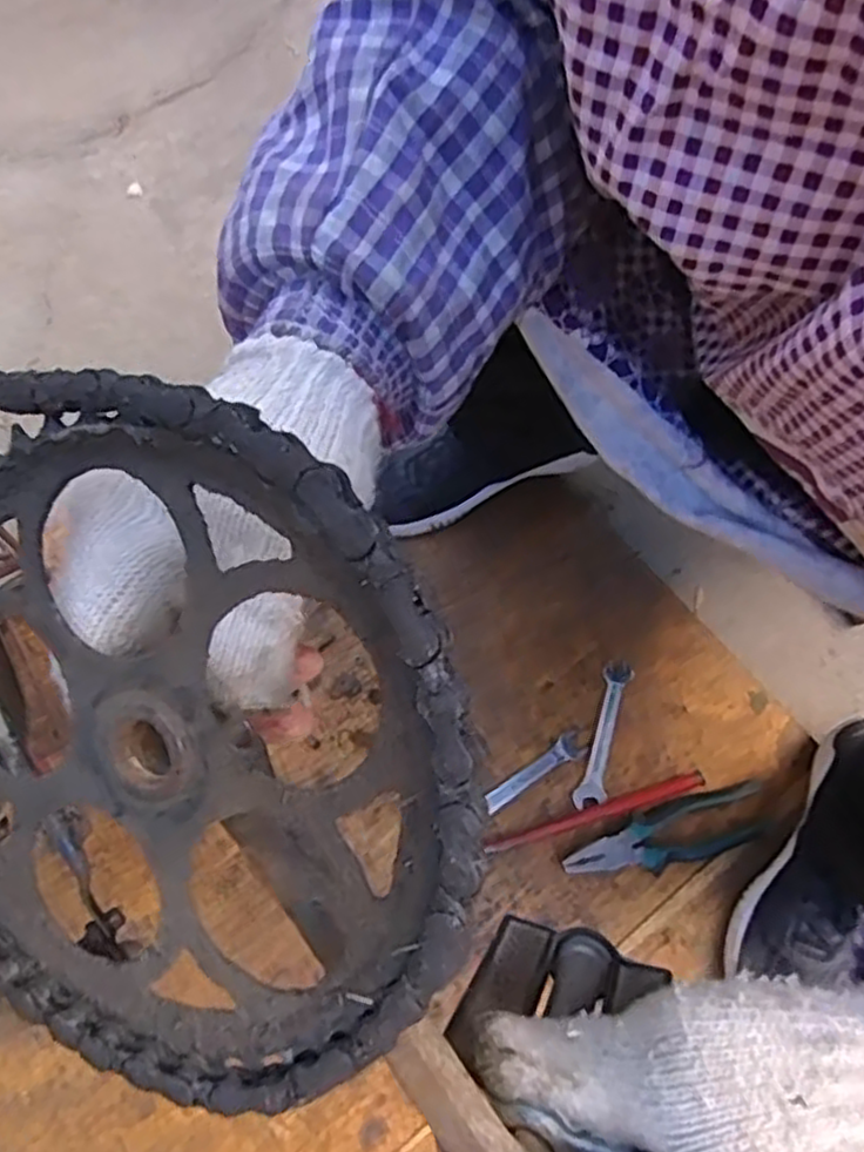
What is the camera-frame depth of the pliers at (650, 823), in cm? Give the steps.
Edges: (572, 874), (754, 823)
True size across the line of sight ~ 17.2 cm
Size in the image = sqrt((754 - 572)**2 + (874 - 823)**2) = 189 px
Focal length ~ 820 px
Depth = focal length * true size / size in the image = 820 * 17.2 / 189 = 74.6 cm
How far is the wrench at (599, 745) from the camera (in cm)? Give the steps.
Edges: (624, 663), (586, 807)
True size across the line of sight ~ 14.2 cm
Size in the image = sqrt((624 - 586)**2 + (807 - 663)**2) = 149 px
Depth = focal length * true size / size in the image = 820 * 14.2 / 149 = 78.1 cm
